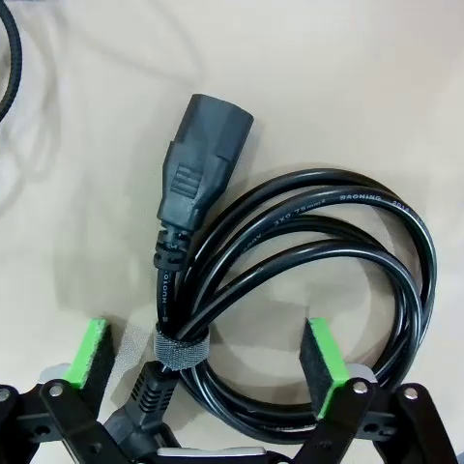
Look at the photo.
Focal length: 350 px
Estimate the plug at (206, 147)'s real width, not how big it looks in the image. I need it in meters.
roughly 0.02 m
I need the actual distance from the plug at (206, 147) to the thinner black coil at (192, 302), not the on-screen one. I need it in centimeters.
roughly 6 cm
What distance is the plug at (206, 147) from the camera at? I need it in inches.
roughly 4 in
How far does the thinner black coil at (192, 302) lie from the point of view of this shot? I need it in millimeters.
roughly 129 mm
